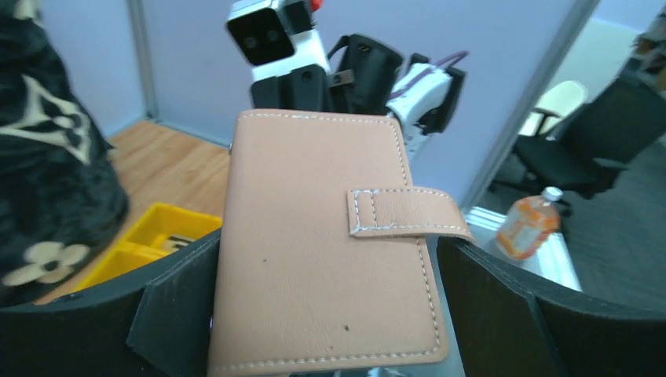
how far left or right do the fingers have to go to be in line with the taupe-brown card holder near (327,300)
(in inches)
0.1 to the left
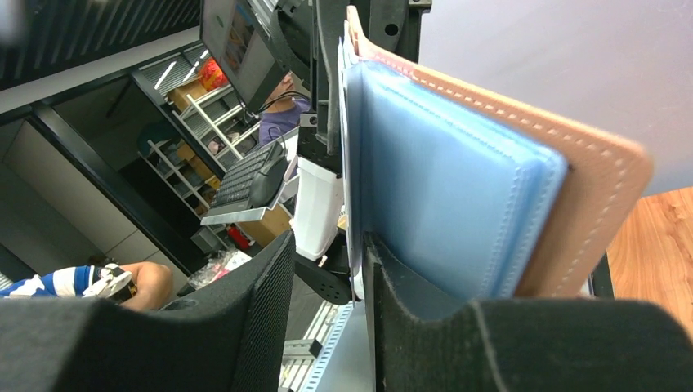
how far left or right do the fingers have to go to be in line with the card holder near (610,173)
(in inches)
2.0 to the right
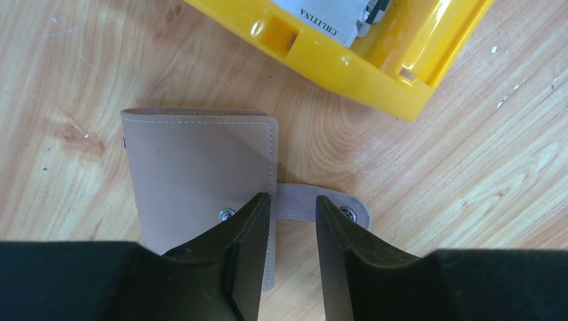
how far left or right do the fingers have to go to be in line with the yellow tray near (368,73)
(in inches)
0.8 to the right
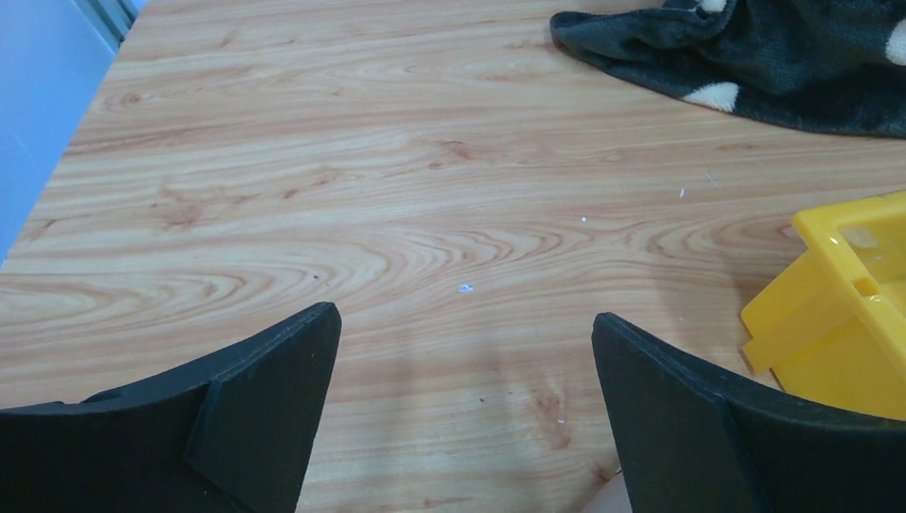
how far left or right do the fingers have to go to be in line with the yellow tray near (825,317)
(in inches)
5.4 to the right
